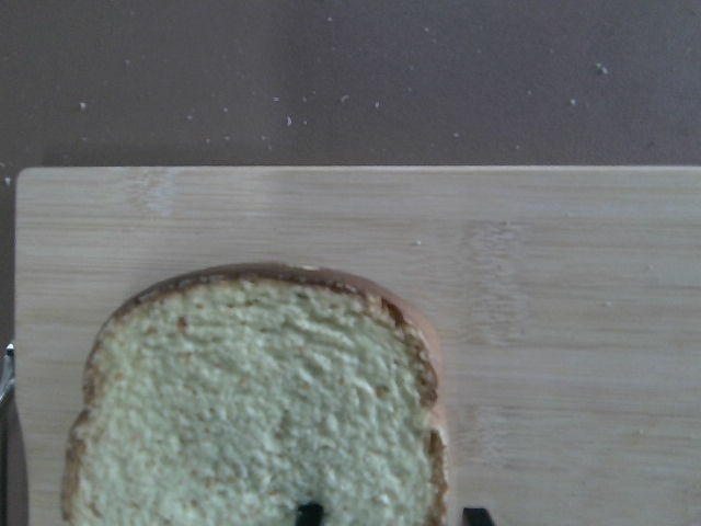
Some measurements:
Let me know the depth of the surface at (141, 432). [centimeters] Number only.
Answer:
15.1
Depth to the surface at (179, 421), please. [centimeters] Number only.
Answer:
14.9
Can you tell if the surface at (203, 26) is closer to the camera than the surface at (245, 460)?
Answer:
no
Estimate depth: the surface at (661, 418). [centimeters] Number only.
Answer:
15.4
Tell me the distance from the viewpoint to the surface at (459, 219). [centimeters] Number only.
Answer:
16.1
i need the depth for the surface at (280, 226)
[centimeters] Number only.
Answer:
16.7
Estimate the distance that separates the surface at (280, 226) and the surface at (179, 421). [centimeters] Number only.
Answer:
6.7
